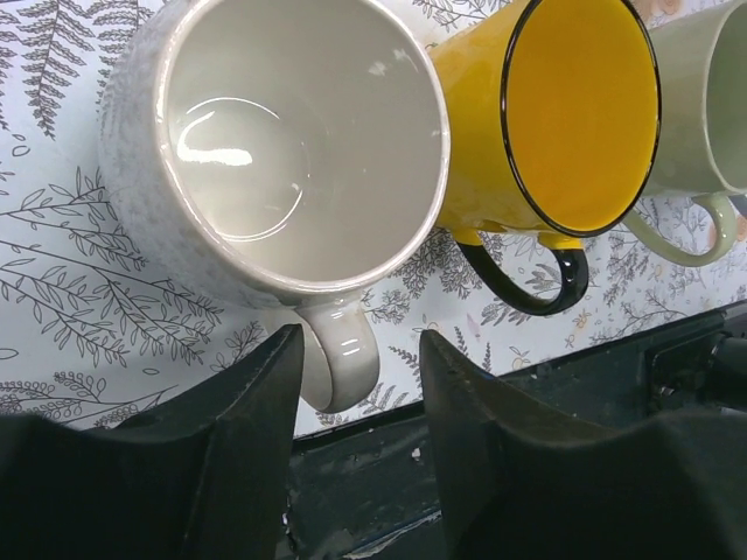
Direction to move the gripper sideways, away from the yellow mug near (572,105): left.
To place the yellow mug near (572,105) at the white speckled mug near (292,140), the robot would have to move it horizontally to the left in the image.
